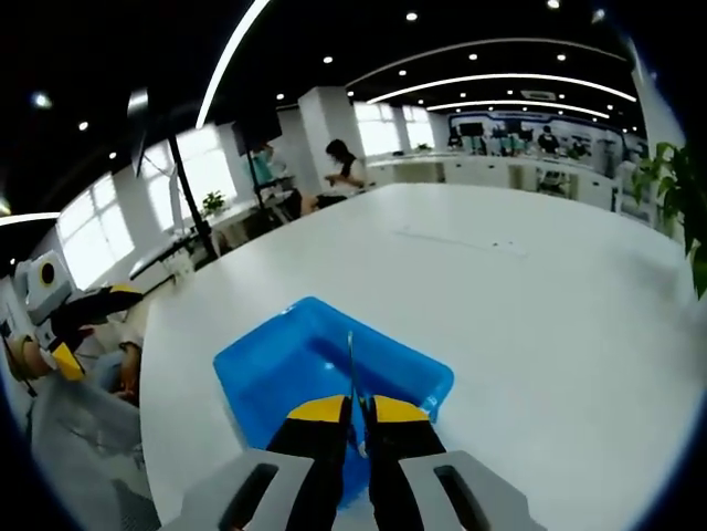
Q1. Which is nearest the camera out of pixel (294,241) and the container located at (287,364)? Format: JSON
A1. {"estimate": "container located at (287,364)"}

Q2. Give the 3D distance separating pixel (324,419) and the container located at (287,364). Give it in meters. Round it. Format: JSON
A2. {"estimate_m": 0.16}

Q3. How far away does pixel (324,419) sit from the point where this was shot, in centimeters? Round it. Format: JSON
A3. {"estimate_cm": 8}

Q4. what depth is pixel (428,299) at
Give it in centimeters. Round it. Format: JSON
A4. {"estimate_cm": 28}

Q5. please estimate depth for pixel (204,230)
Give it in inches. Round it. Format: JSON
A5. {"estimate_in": 29}

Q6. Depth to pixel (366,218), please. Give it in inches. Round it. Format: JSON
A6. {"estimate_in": 25}

